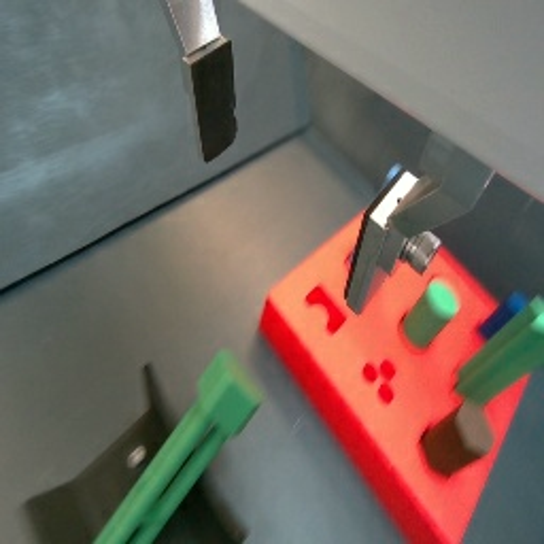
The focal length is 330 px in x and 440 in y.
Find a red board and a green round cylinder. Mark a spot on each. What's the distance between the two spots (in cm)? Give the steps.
Red board: pixel (379, 394), depth ≈ 32.8 cm
Green round cylinder: pixel (436, 307), depth ≈ 31.3 cm
Offset across the image ≈ 8.3 cm
Depth offset = 32.8 - 31.3 = 1.5 cm
Total distance = √(offset across the image² + depth offset²) = √(8.3² + 1.5²) = 8.4 cm
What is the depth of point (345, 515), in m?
0.305
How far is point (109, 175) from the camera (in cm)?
38.9
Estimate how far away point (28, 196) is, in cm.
34.3
